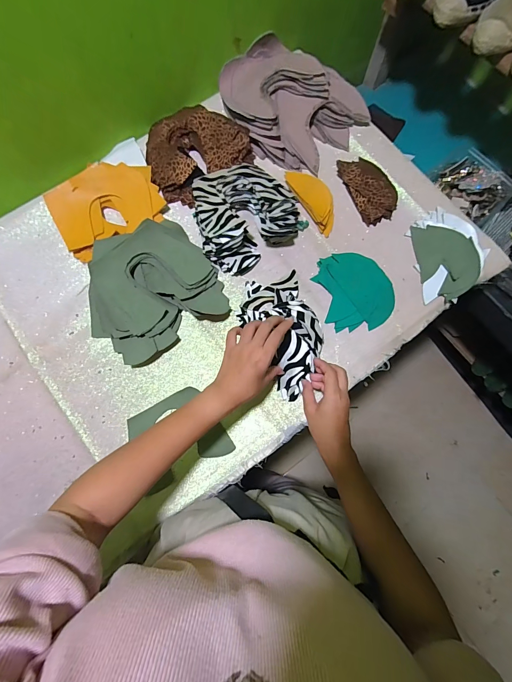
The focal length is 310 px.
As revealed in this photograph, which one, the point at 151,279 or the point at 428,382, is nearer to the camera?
the point at 151,279

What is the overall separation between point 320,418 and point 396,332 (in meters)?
0.227

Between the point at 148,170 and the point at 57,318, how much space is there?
0.317 meters

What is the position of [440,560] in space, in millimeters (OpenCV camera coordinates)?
(635, 756, 1064)

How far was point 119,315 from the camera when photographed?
0.484 metres

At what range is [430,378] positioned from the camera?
1.207 meters

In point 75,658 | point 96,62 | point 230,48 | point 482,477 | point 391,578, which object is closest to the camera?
point 75,658

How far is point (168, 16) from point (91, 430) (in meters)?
0.668

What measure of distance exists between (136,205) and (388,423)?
1.113 m

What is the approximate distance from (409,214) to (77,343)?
0.630 metres

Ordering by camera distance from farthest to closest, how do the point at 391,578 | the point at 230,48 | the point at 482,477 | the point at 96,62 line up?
the point at 482,477
the point at 230,48
the point at 96,62
the point at 391,578

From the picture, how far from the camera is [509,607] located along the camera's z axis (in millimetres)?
1014

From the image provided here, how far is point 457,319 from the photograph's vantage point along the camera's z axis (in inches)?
39.29

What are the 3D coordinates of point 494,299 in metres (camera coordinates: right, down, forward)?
(0.507, -0.089, 0.658)

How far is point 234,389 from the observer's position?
397mm

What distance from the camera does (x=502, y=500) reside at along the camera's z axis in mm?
1100

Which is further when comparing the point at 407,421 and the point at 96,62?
the point at 407,421

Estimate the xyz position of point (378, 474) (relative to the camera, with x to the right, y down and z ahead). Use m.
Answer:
(0.459, 0.499, 1.156)

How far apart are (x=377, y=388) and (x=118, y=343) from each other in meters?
1.023

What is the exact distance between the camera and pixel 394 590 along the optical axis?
0.324 metres

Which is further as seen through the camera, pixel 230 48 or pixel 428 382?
pixel 428 382

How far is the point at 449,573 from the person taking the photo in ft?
3.481

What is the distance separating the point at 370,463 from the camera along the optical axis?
1168 mm
